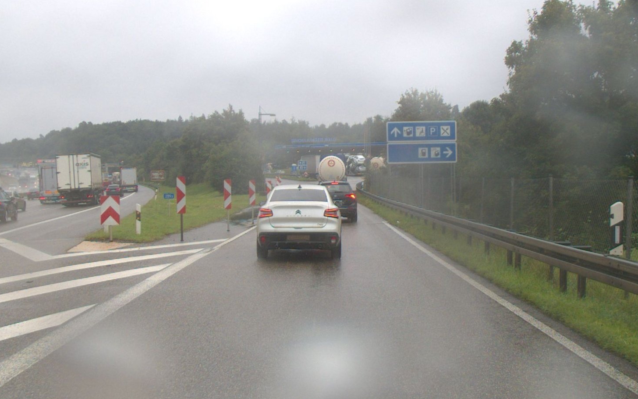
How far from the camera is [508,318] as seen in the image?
27.1 ft

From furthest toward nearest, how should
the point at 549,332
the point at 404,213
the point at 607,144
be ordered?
the point at 404,213 > the point at 607,144 > the point at 549,332

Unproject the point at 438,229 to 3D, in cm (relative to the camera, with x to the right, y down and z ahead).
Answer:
(392, 94, 2326)

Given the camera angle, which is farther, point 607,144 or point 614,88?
point 614,88

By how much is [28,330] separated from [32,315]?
570mm

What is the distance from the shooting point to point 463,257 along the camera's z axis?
14.3 metres

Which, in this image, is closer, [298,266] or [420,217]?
[298,266]

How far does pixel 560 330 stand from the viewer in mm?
7808

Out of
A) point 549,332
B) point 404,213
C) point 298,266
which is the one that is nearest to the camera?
point 549,332

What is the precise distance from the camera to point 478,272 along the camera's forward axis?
41.9ft

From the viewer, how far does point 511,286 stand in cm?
1048

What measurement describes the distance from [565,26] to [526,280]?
10.8 metres

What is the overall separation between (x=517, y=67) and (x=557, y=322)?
14.2 m

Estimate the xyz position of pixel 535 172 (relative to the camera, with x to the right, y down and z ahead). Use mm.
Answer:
(5836, -694, 19037)

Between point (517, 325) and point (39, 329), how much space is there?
16.8 feet

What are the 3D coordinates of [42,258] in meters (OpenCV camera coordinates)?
(-5.83, 1.18, 14.93)

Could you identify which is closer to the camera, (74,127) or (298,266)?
(298,266)

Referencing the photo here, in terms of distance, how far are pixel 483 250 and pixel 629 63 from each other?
250 inches

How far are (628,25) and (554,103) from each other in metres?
4.22

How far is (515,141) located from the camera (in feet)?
71.7

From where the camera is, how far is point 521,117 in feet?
66.0

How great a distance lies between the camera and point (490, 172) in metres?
20.0

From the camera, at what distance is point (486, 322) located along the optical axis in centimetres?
800
